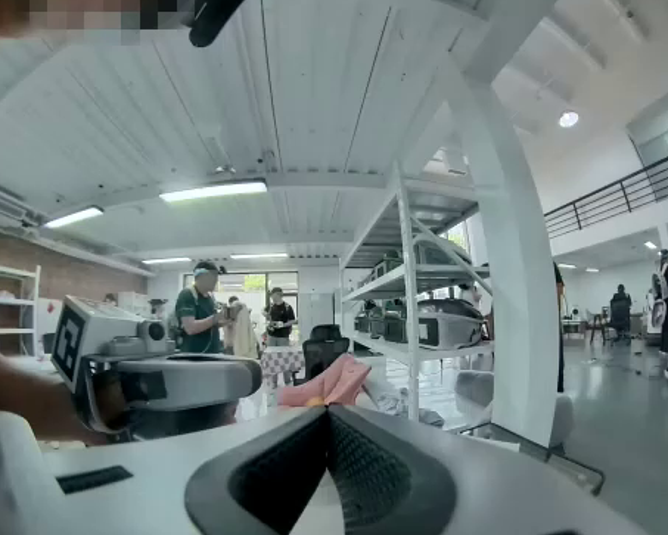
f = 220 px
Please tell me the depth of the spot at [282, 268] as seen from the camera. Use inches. approximately 179.5 in
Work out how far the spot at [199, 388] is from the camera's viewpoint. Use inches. approximately 4.4 in
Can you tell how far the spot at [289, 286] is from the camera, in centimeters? approximately 450.5 cm
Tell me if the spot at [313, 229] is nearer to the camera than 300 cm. no
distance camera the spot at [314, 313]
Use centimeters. approximately 473.1 cm
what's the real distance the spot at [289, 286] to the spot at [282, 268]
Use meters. approximately 0.404 m
